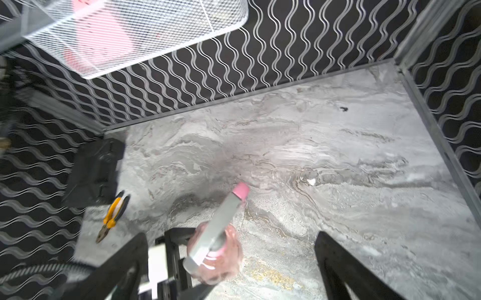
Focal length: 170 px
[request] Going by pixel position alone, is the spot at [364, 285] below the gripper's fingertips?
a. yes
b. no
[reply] a
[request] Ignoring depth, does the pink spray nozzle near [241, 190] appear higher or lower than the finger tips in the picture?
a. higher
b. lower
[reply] a
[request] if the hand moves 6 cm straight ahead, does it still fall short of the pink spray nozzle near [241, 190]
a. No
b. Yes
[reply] b
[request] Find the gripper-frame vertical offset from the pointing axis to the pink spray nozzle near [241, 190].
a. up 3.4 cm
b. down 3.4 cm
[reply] b
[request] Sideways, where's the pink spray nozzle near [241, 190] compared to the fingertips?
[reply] Right 0.8 cm.
